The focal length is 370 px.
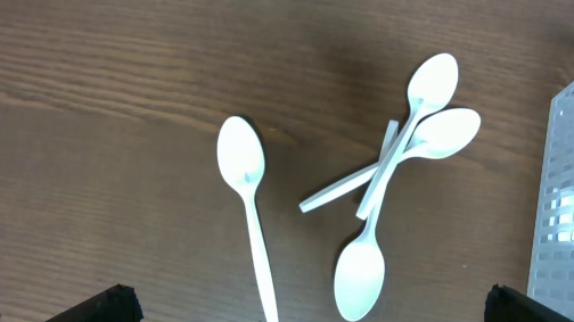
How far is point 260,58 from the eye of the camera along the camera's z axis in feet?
1.120

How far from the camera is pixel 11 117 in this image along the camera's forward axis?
0.337 metres

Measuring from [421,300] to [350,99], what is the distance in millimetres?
177

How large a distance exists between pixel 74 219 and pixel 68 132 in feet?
0.252

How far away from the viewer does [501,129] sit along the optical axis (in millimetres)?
313

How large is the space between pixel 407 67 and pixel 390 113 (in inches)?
1.89

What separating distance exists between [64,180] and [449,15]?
14.73 inches

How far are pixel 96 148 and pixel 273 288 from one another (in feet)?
0.632

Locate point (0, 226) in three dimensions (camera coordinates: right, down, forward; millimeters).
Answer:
(-234, 54, 311)

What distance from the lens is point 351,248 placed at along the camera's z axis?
284mm

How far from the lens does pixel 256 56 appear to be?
342 millimetres

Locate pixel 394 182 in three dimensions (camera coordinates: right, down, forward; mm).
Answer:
(90, 18, 304)

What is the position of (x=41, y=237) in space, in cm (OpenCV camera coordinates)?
(-19.9, 6.2, 30.7)

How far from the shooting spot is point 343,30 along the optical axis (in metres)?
0.346

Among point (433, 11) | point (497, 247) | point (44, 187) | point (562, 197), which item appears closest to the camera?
point (562, 197)

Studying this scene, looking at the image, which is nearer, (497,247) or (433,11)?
(497,247)

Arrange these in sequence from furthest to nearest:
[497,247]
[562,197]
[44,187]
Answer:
[44,187], [497,247], [562,197]

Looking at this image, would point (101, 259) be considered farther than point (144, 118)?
No

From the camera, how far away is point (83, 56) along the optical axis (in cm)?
35.0

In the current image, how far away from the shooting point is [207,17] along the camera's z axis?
35.6 cm

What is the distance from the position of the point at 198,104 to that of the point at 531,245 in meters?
0.303

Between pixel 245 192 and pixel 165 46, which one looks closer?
pixel 245 192

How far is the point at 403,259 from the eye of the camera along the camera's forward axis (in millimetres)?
287
